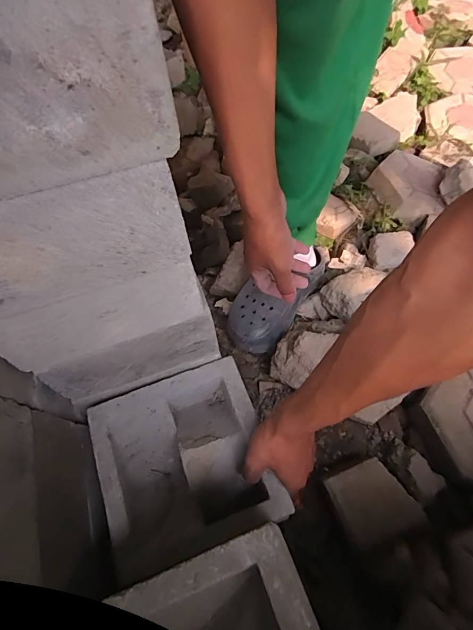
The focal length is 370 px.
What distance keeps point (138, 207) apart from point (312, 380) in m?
0.212

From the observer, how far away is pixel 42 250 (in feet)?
0.868

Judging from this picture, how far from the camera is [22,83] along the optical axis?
0.600 ft

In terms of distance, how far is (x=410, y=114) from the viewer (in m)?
0.951

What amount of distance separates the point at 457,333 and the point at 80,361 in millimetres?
349

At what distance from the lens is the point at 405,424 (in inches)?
25.44

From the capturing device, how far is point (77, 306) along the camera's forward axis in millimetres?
325

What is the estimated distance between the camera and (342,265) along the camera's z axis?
80.5 centimetres

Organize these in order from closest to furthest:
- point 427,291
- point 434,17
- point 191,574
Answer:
point 427,291, point 191,574, point 434,17

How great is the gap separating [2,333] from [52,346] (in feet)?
0.160

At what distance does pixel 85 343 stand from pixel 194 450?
0.582 ft

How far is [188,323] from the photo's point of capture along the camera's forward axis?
414 mm

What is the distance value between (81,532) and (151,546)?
2.98 inches

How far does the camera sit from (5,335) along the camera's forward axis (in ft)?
1.073

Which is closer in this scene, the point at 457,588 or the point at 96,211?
the point at 96,211

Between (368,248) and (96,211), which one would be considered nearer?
(96,211)

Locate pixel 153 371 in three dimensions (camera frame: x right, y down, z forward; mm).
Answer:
(-106, 72, 477)

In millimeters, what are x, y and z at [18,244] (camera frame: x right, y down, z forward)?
(-148, -48, 254)

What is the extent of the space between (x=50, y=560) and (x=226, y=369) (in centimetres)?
26.3

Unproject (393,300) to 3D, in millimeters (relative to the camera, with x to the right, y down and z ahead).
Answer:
(101, -9, 242)

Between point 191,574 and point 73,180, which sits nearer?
point 73,180

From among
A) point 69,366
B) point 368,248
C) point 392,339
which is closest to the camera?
point 392,339

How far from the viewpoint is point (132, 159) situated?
0.233 meters
